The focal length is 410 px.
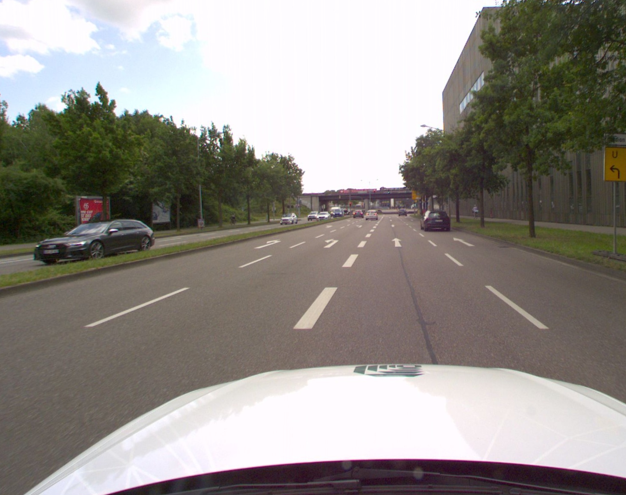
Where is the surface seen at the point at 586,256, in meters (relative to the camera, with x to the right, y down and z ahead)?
(7.43, 0.27, 10.25)

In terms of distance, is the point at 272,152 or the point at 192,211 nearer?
the point at 192,211

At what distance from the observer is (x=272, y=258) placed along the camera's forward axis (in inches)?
546

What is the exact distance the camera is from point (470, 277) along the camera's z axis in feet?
28.6

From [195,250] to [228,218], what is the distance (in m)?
54.1

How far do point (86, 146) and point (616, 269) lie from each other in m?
30.4

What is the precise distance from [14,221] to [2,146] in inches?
511

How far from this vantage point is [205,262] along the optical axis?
1336cm

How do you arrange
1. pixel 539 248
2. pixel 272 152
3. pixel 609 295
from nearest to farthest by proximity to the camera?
pixel 609 295
pixel 539 248
pixel 272 152

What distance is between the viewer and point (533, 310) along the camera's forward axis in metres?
5.77

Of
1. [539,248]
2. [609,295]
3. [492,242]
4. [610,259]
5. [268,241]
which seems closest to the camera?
[609,295]

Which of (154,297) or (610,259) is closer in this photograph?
(154,297)

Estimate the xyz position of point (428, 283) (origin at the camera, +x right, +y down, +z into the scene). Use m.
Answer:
(2.44, 0.73, 8.41)

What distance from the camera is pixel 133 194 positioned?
4003 cm

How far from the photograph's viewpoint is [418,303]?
6540 millimetres

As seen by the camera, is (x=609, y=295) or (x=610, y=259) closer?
(x=609, y=295)

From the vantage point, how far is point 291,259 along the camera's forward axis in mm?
13208

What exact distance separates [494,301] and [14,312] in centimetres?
751

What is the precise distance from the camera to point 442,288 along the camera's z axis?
775cm

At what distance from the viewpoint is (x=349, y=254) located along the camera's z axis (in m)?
14.2

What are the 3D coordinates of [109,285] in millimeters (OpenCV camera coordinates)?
(-4148, 735, 9677)

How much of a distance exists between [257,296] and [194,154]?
121 ft

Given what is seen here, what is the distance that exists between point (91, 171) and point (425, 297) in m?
28.9
